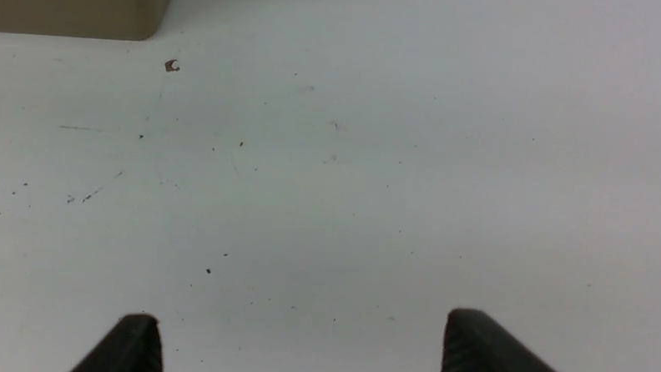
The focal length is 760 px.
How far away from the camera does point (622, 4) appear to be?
0.446m

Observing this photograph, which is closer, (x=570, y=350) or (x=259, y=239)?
(x=570, y=350)

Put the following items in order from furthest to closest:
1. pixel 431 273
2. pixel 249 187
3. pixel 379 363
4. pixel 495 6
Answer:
pixel 495 6 → pixel 249 187 → pixel 431 273 → pixel 379 363

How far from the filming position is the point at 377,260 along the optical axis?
0.340m

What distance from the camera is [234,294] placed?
0.330 m

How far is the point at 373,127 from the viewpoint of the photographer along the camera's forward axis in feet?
1.276

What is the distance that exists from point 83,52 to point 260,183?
14.5cm

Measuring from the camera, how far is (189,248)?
344mm

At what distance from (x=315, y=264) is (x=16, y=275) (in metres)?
0.135

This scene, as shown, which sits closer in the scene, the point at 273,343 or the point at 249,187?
the point at 273,343

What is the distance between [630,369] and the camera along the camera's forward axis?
0.310m

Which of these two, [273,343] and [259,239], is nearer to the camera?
[273,343]

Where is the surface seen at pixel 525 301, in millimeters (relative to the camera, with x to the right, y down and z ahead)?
(82, 49, 328)

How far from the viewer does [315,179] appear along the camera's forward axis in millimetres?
368

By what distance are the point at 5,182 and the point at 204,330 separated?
13.5cm

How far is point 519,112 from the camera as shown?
39.5cm

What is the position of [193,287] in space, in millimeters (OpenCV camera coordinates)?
(-61, 45, 332)

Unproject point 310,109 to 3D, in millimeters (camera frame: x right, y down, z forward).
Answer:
(-10, -40, 397)

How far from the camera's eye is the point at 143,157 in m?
0.378

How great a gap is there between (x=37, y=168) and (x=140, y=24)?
0.100 meters

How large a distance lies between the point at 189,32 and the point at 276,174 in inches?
4.74

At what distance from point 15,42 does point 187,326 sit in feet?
0.721

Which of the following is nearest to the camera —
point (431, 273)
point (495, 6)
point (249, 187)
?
point (431, 273)
